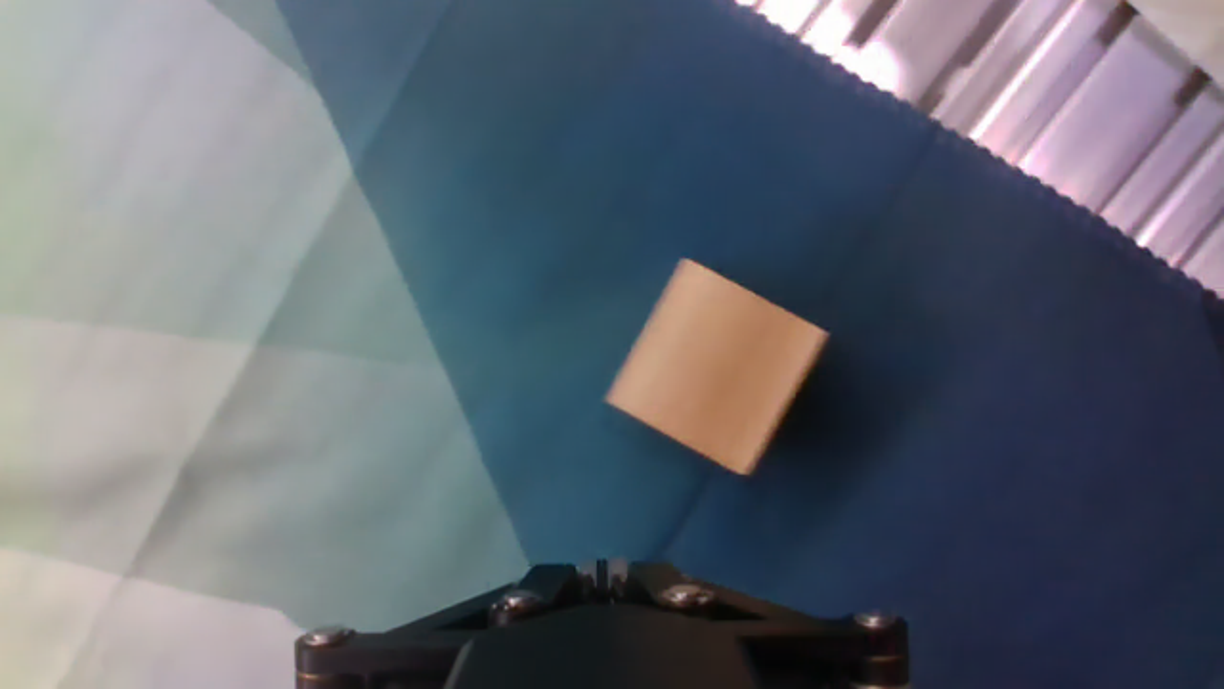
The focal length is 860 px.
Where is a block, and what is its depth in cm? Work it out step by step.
Position in the image: (723, 353)
Edges: (677, 439), (756, 294)
Apparent size = sqrt((756 - 677)^2 + (439 - 294)^2) = 165 px
Real size ≈ 6.1 cm
Distance from the camera = focal length * real size / apparent size = 860 * 6.1 / 165 = 31.8 cm
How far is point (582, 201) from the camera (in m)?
0.382
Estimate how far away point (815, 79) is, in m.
0.368
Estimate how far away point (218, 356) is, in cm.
40.3
